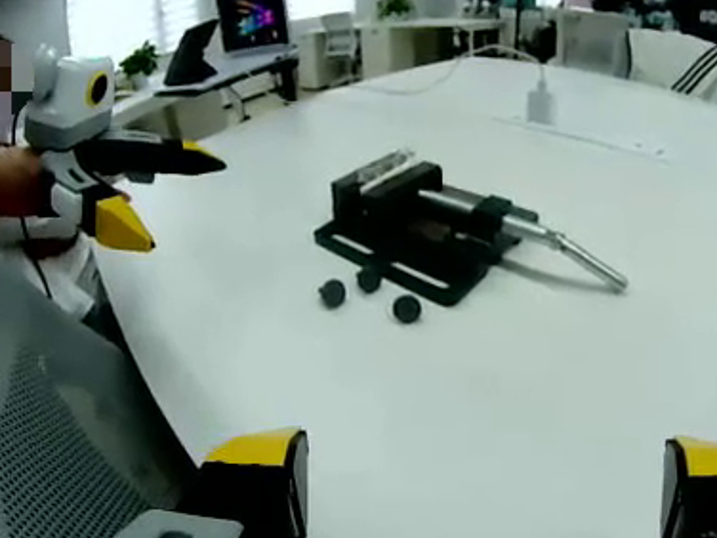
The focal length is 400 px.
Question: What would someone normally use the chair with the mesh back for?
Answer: It is normally used for sitting on.

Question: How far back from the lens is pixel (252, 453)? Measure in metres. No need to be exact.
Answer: 0.13 metres

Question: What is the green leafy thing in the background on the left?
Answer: A potted plant

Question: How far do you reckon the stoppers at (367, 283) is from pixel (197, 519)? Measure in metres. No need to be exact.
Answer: 0.21 metres

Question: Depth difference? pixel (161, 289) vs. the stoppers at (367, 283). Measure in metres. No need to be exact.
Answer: 0.05 metres

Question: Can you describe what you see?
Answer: A black vise with a silver bar sits on a white table beside three small dark round pieces, with yellow-tipped grippers at the edges and an office in the background.

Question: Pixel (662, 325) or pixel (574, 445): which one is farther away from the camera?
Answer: pixel (662, 325)

